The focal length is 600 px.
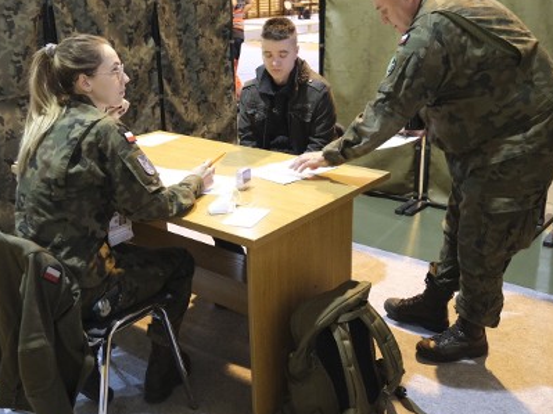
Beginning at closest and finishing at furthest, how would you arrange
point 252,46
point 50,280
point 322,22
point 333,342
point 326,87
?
point 50,280 → point 333,342 → point 326,87 → point 322,22 → point 252,46

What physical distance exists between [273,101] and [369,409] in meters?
1.57

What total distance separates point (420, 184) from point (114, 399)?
8.62 ft

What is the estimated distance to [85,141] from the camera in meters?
1.70

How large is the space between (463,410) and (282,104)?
63.1 inches

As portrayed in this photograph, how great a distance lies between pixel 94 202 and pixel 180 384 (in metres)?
0.86

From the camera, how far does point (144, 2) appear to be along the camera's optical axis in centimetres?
372

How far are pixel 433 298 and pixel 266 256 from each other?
99cm

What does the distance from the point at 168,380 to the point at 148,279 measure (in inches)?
18.4

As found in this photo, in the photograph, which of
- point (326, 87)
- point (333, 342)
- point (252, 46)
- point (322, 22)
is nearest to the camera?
point (333, 342)

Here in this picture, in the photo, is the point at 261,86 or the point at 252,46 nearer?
the point at 261,86

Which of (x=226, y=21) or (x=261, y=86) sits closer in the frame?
(x=261, y=86)

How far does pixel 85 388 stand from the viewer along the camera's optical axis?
2171 millimetres

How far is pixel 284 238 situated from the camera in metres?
1.95

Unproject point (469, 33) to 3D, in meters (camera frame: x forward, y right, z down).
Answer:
(1.88, 0.61, -0.55)

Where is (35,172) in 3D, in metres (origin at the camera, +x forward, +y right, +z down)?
(1.72, -0.69, -0.10)

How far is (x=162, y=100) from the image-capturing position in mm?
3997

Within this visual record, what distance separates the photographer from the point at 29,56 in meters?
3.18

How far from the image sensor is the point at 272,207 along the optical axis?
6.37 feet

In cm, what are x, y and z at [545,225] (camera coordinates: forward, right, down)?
(360, 162, 11)

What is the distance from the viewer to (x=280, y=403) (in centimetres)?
212

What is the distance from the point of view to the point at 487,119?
6.50 ft

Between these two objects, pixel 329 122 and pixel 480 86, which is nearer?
pixel 480 86
